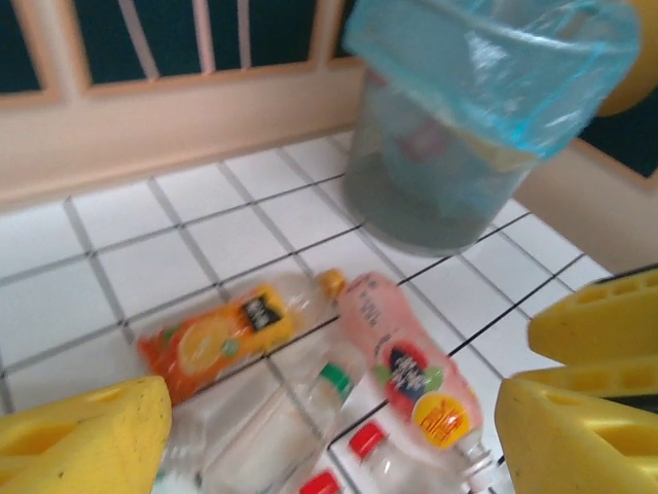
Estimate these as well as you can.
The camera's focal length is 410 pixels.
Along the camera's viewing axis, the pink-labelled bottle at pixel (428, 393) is 33.5 centimeters out.
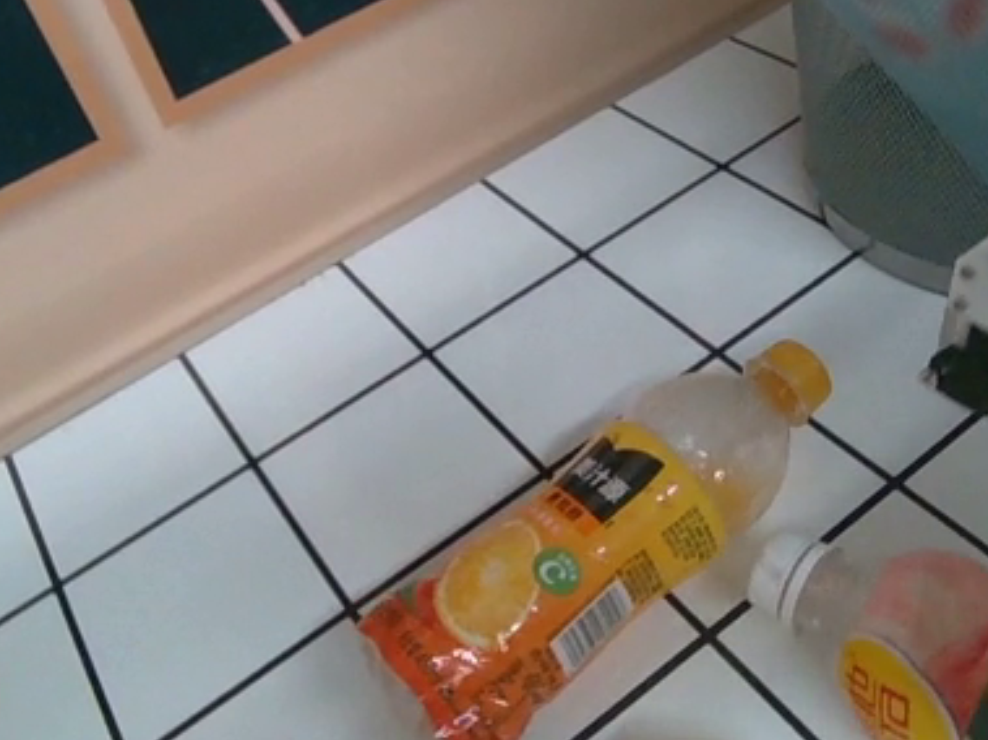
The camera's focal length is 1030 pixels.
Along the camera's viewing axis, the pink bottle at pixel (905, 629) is 30.2 centimeters out.
